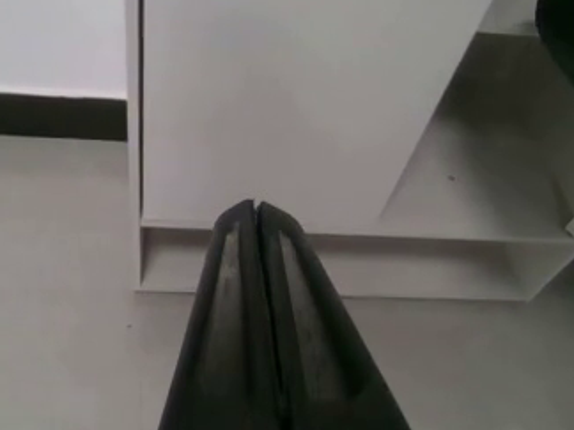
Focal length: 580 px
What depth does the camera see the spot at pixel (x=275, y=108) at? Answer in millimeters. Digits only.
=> 506
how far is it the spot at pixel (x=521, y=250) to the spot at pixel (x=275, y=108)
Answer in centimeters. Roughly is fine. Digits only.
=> 45
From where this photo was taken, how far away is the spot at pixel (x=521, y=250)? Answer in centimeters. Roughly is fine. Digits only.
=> 80
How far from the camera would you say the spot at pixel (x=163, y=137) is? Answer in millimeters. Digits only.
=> 509
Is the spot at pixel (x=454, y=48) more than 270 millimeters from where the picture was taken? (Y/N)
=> Y
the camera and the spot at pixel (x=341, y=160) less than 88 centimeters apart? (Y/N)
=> Y
